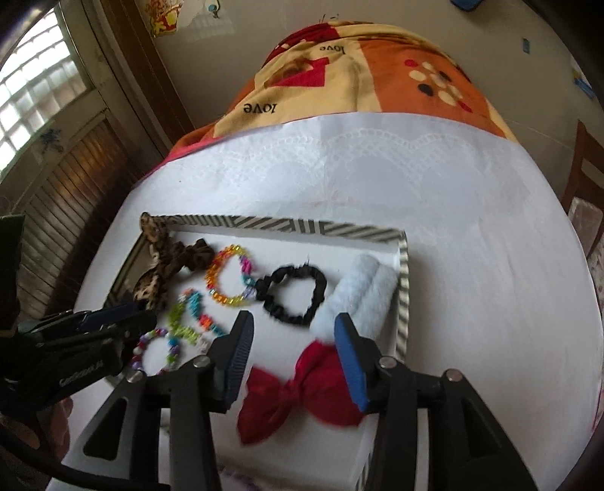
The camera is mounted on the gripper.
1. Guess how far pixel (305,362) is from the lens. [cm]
17.0
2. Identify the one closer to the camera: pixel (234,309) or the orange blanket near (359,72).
pixel (234,309)
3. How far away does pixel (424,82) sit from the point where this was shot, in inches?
9.8
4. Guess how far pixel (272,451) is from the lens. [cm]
14.2
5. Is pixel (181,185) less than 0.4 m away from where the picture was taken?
yes
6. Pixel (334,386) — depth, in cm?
14.1
